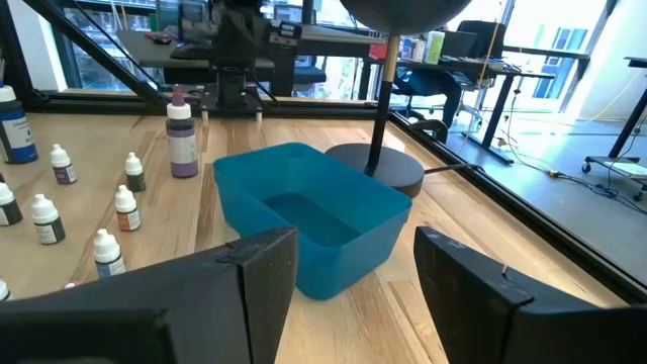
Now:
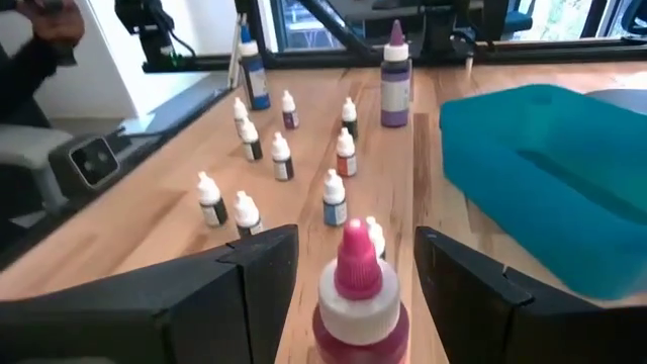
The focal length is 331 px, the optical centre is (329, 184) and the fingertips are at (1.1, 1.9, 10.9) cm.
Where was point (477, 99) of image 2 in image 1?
[246, 155]
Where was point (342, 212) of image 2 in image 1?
[118, 269]
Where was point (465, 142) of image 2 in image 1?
[236, 192]
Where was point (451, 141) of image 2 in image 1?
[225, 192]
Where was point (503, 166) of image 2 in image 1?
[258, 212]
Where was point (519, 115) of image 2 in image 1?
[281, 167]
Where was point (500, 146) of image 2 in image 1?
[255, 196]
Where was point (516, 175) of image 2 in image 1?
[266, 218]
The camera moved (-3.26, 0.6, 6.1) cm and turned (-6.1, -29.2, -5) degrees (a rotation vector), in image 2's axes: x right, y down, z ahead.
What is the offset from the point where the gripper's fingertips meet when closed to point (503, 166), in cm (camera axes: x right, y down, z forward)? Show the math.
Match in image 1: (258, 212)
Lens distortion: small
With the camera's turn undone = (258, 212) rotated by (6.1, 29.2, 5) degrees = (430, 177)
Parallax in x = 430 − 503 = -73 px
Pixels from centre = 430 − 329 = 101 px
Depth = (focal length × move right − pixels from centre × move ahead) / parallax = (331 × (-3.26) − 101 × 6.1) / (-73) = (-1079.06 − 616.1) / (-73) = -1695.16 / (-73) = 23.2 cm
Right of the camera ≈ 12.3 cm
Down from the camera ≈ -1.3 cm
Offset = (right, down, depth) − fingertips = (12.3, -1.3, 23.2) − (1.1, 1.9, 10.9) = (11.2, -3.2, 12.3) cm
Between the fingers? no
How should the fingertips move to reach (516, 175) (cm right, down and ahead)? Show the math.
Match in image 1: (266, 218)
Lens distortion: small
With the camera's turn undone = (266, 218) rotated by (6.1, 29.2, 5) degrees = (438, 184)
Parallax in x = 438 − 516 = -78 px
Pixels from centre = 438 − 329 = 109 px
Depth = (focal length × move right − pixels from centre × move ahead) / parallax = (331 × (-3.26) − 109 × 6.1) / (-78) = (-1079.06 − 664.9) / (-78) = -1743.96 / (-78) = 22.4 cm
Right of the camera = (x − centre x) × depth / focal length = (516 − 329) × 22.4 / 331 = 12.7 cm
Down from the camera = (y − centre y) × depth / focal length = (175 − 184) × 22.4 / 331 = -0.6 cm
Offset = (right, down, depth) − fingertips = (12.7, -0.6, 22.4) − (1.1, 1.9, 10.9) = (11.6, -2.5, 11.5) cm
Between the fingers? no
